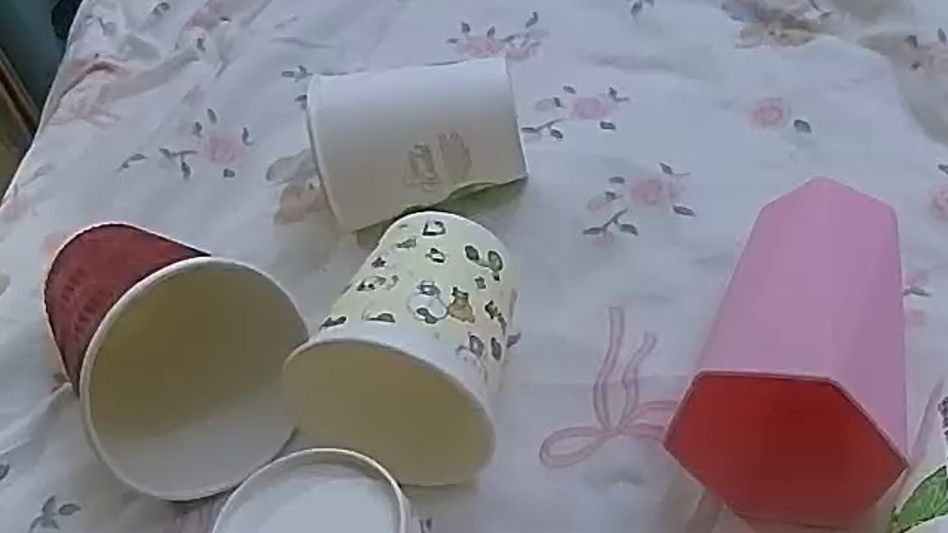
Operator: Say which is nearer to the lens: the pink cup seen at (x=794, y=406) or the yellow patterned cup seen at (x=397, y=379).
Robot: The pink cup
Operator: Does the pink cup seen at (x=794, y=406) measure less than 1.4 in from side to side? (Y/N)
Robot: N
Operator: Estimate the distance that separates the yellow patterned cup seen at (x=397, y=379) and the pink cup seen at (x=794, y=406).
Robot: Approximately 11 cm
